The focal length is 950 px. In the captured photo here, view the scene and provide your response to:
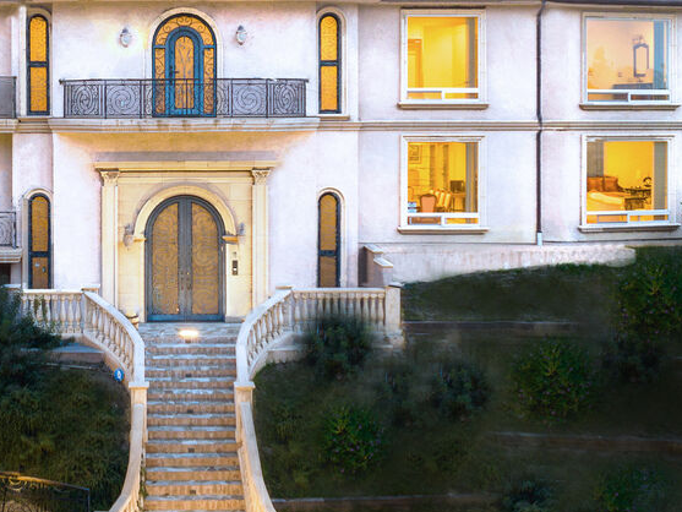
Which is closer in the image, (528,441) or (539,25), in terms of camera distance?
(528,441)

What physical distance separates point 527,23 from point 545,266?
5560 millimetres

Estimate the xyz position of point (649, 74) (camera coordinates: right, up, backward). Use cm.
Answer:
(718, 436, -2402)

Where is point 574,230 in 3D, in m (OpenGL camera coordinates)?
(5.30, 0.62, -23.37)

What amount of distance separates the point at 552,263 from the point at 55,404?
37.5ft

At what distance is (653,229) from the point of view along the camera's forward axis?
78.7 ft

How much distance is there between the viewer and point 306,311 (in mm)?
19038

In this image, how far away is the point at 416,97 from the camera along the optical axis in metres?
22.4

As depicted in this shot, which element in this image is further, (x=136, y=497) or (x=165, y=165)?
(x=165, y=165)

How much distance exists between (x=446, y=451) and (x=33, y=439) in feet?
23.1

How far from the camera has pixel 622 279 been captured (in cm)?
1952

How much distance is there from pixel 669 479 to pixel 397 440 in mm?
4412

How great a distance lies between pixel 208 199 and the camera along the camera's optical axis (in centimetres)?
2067

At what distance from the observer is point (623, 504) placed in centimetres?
1623

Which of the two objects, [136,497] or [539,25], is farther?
[539,25]

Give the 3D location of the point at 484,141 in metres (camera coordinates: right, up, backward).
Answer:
(3.20, 2.65, -22.60)

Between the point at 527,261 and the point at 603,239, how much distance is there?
2.69m

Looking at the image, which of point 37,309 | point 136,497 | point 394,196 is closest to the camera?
point 136,497

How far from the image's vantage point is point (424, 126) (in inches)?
875

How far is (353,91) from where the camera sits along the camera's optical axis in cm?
2100

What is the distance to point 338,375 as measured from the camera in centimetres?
1805

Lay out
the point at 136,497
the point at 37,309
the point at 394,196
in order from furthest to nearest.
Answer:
the point at 394,196, the point at 37,309, the point at 136,497

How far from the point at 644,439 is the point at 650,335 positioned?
90.4 inches
